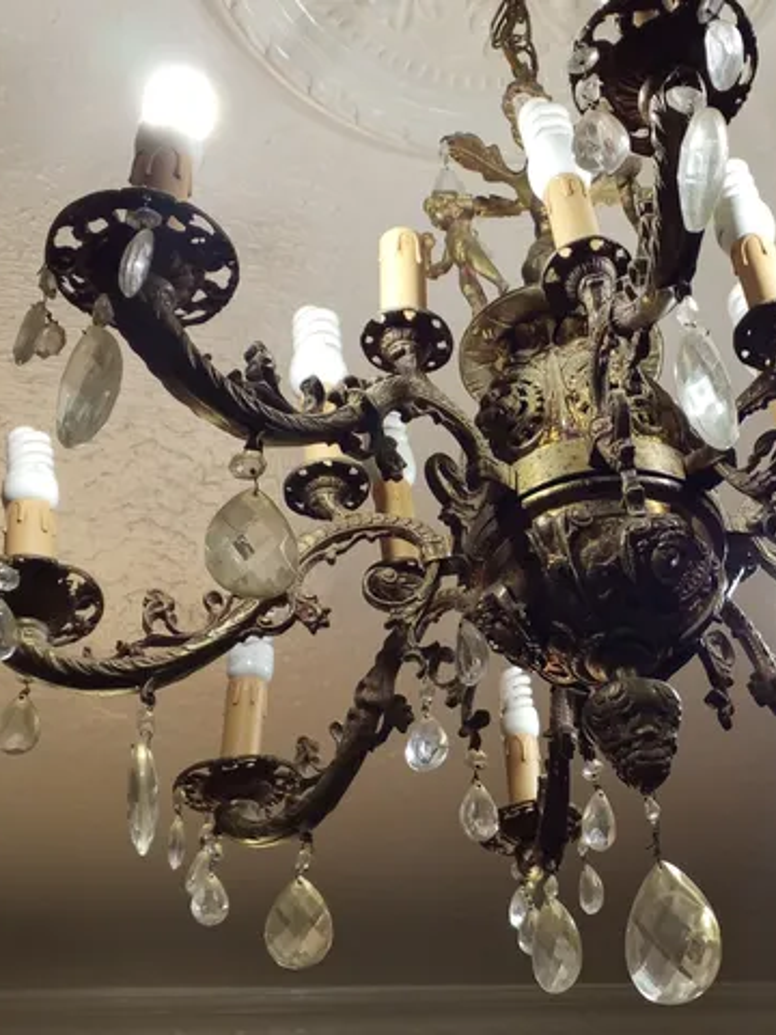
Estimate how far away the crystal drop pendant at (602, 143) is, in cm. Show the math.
Edge pixels: (602, 109), (602, 175)
Physical size: about 3.0 cm
Size in pixels = 175 - 109 = 66 px
Focal length: about 1430 px
Depth = focal length * physical size / size in pixels = 1430 * 3.0 / 66 = 65.0 cm
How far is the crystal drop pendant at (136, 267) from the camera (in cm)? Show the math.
Edge pixels: (143, 228), (128, 298)
Physical size: about 3.3 cm
Size in pixels = sqrt((143 - 128)^2 + (298 - 228)^2) = 72 px
Depth = focal length * physical size / size in pixels = 1430 * 3.3 / 72 = 65.5 cm
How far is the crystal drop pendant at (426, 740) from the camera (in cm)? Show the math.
Edge pixels: (426, 715), (426, 772)
Physical size: about 3.7 cm
Size in pixels = 772 - 715 = 57 px
Depth = focal length * physical size / size in pixels = 1430 * 3.7 / 57 = 92.8 cm
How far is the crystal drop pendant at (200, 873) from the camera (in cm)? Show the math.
Edge pixels: (209, 848), (187, 894)
Physical size: about 3.9 cm
Size in pixels = sqrt((209 - 187)^2 + (894 - 848)^2) = 51 px
Depth = focal length * physical size / size in pixels = 1430 * 3.9 / 51 = 109.4 cm
